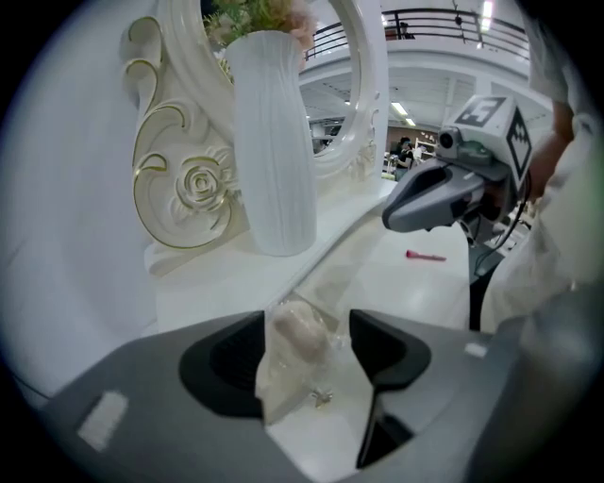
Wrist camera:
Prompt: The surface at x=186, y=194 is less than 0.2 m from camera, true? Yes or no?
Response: yes

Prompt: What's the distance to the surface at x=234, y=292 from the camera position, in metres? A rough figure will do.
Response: approximately 0.14 m

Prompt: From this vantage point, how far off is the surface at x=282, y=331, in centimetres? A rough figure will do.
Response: approximately 17 cm

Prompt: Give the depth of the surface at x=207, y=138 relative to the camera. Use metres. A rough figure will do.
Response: approximately 0.13 m

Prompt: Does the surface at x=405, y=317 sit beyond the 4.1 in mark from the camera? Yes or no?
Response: yes

